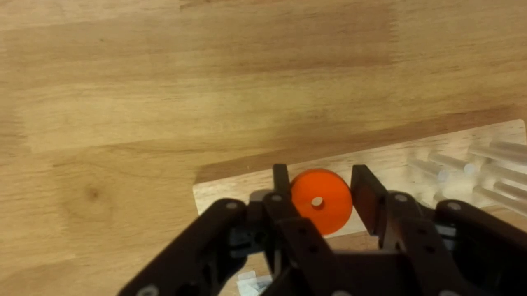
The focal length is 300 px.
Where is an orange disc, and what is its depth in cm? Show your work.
Pixel: (322, 206)
Endpoints: (298, 174), (347, 221)
Size in the image = √((347 − 298)² + (221 − 174)²) = 68 px
True size ≈ 3.8 cm
Depth = focal length × true size ÷ size in the image = 300 × 3.8 ÷ 68 = 16.8 cm
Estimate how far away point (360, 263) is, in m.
0.091
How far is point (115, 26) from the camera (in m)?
0.189
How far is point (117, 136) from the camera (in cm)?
20.0
